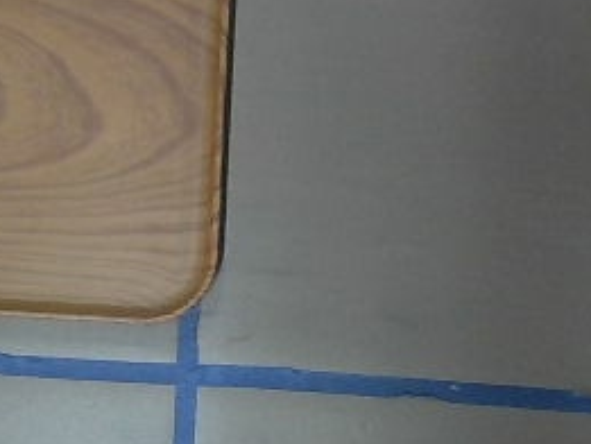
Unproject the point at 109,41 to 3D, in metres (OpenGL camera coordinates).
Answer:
(-0.086, 0.083, -0.487)

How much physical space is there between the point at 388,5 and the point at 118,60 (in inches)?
4.94

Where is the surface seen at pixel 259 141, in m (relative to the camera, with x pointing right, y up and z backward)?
(-0.017, 0.037, -0.489)

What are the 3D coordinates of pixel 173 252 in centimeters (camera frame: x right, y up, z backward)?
(-5.6, -1.4, -48.2)

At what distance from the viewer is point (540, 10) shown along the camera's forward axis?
1.628 feet

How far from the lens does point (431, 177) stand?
491 millimetres

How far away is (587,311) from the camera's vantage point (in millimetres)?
490

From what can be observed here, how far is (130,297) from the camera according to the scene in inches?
18.93

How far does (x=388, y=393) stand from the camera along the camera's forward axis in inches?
19.10

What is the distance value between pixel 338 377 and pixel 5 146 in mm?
189

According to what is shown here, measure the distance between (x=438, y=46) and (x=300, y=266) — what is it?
11.7cm

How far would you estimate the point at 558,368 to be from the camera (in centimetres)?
48.8

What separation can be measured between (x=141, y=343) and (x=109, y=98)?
0.376ft

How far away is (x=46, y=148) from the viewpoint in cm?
48.3

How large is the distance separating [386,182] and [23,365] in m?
0.189

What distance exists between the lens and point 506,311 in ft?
1.603

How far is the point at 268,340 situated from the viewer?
485mm

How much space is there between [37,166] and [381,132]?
16.0cm
